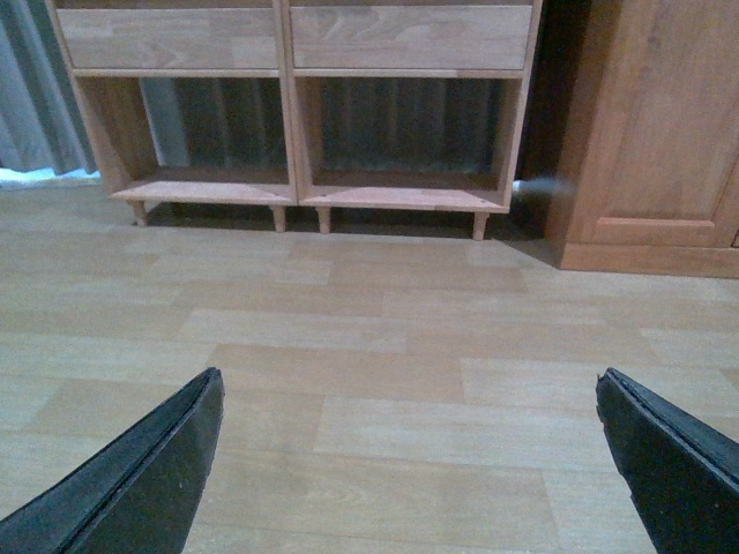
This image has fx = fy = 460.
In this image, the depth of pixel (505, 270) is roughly 1166mm.
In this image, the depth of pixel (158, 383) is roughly 827mm.
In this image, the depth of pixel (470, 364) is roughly 877mm.
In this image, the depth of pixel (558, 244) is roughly 1235mm.
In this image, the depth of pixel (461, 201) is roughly 1337mm.
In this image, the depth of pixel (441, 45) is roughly 1077mm.
